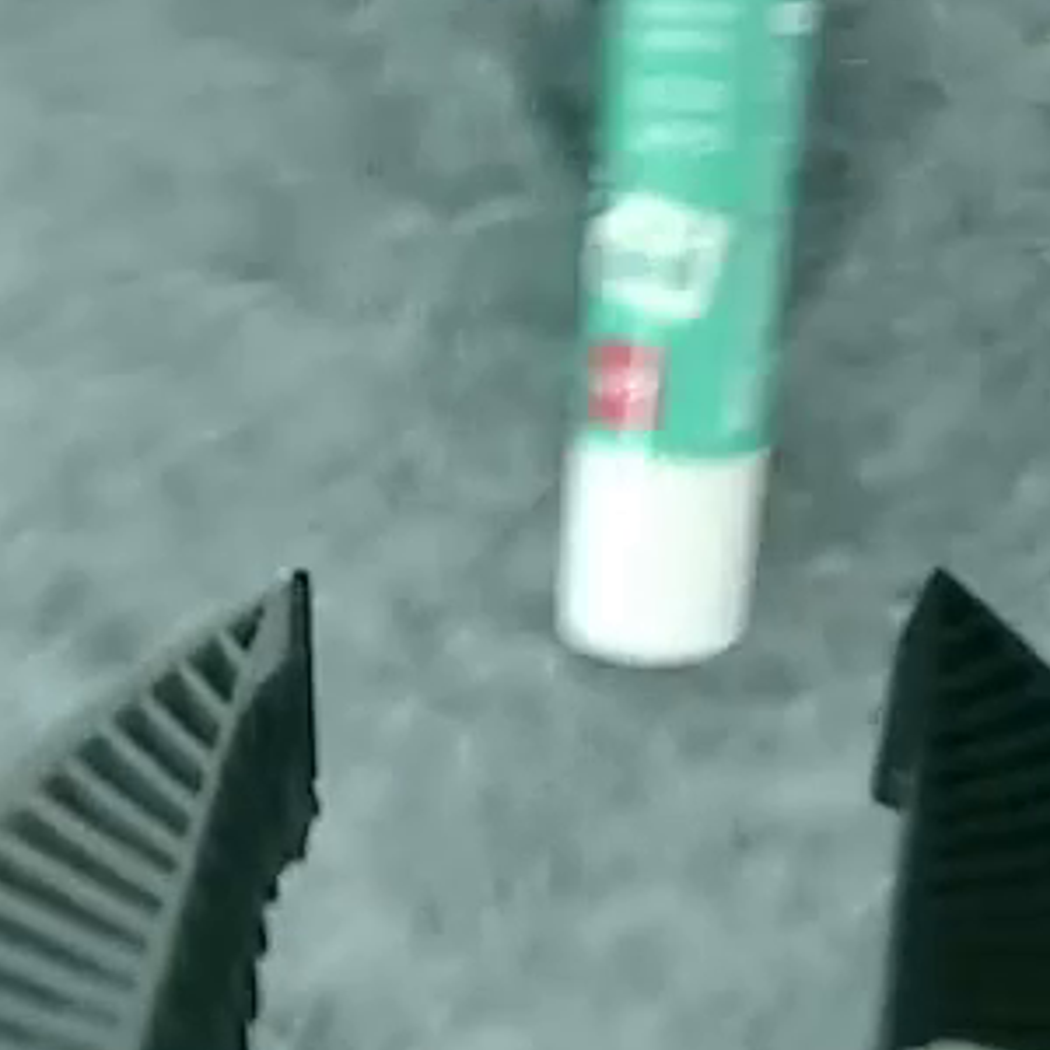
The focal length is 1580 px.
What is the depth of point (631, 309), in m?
0.161
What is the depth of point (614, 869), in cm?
18.9
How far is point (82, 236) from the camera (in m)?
0.180
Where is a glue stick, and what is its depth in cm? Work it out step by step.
Pixel: (684, 288)
Edge pixels: (586, 241), (784, 261)
Size in the image = √((784 − 586)² + (261 − 241)²) = 199 px
Real size ≈ 2.1 cm
Distance = focal length × real size / size in the image = 1580 × 2.1 / 199 = 16.7 cm
